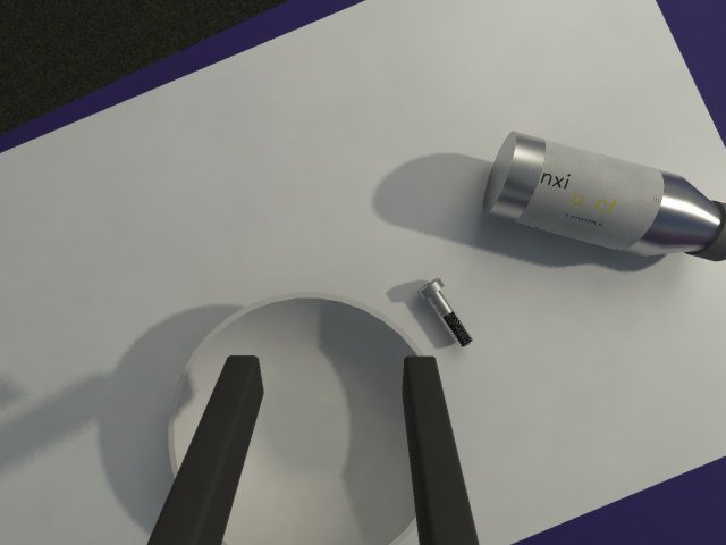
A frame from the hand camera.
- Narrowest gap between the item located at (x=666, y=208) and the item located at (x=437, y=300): 0.043 m
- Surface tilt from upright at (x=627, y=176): 70 degrees
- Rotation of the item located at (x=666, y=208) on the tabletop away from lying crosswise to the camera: 16 degrees
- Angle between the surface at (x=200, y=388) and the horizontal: 55 degrees
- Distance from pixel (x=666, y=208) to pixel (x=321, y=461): 0.224 m
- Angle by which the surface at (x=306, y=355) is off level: 0 degrees
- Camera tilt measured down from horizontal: 87 degrees
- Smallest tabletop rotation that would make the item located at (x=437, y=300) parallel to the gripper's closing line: 57 degrees
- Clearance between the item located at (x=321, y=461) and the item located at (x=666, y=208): 0.078 m
